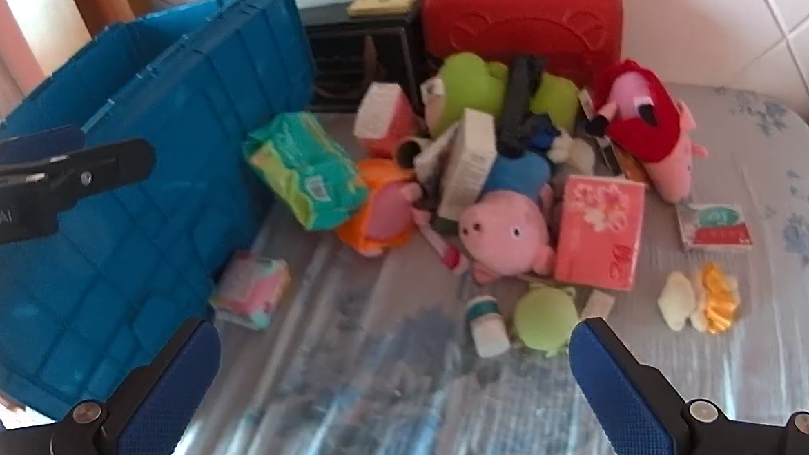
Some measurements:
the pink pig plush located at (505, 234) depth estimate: 0.427m
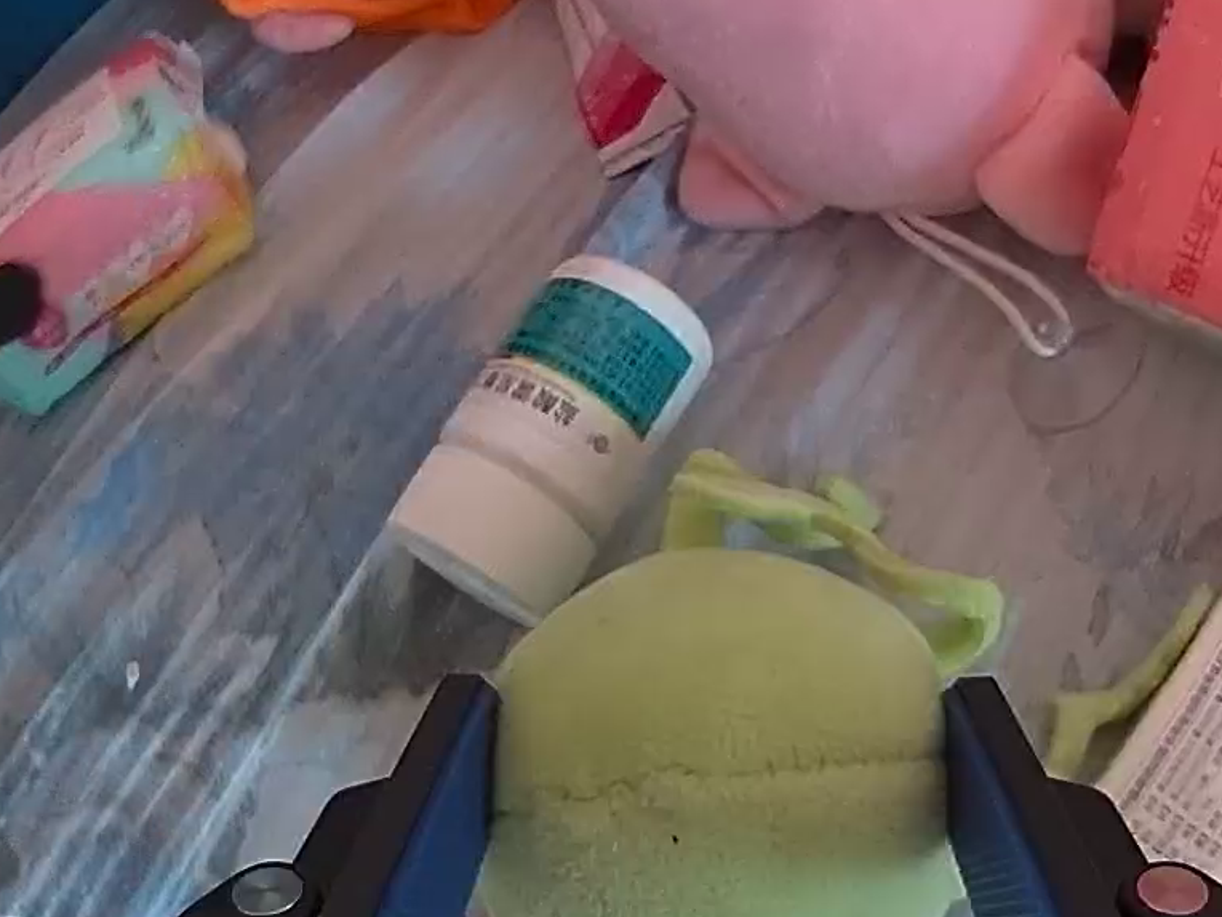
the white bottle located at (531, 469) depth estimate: 0.155m
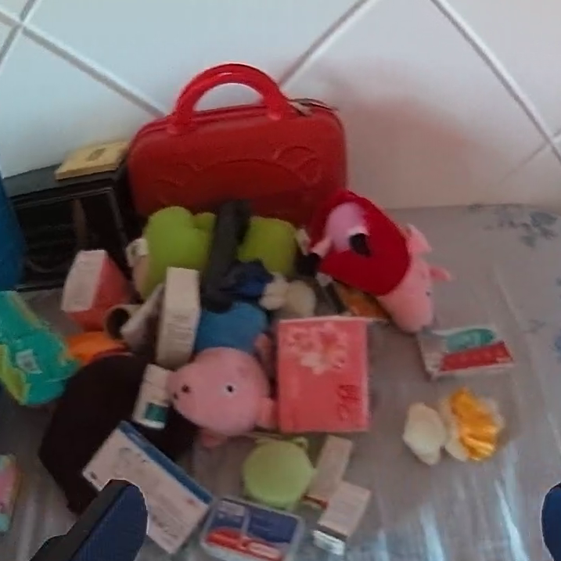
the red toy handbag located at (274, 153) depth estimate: 0.580m
